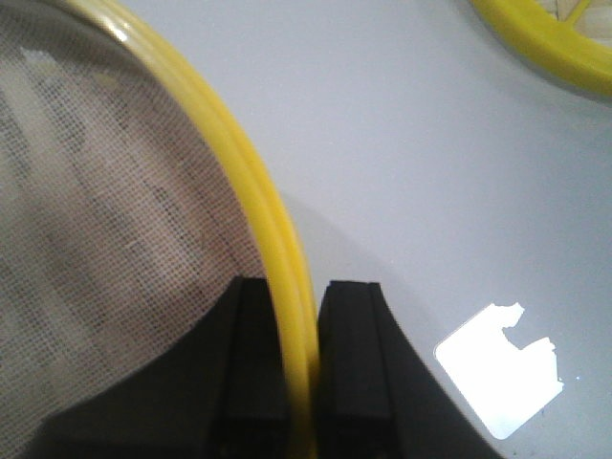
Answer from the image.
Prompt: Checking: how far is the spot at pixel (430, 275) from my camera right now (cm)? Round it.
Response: That's 24 centimeters.

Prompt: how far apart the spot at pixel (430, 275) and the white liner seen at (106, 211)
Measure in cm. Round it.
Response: I get 16 centimeters.

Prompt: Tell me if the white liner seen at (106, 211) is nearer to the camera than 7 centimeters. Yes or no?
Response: No

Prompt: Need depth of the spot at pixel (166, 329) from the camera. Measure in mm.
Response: The depth is 159 millimeters.

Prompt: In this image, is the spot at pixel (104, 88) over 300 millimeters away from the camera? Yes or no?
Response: No

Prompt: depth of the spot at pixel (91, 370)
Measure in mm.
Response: The spot at pixel (91, 370) sits about 160 millimeters away.

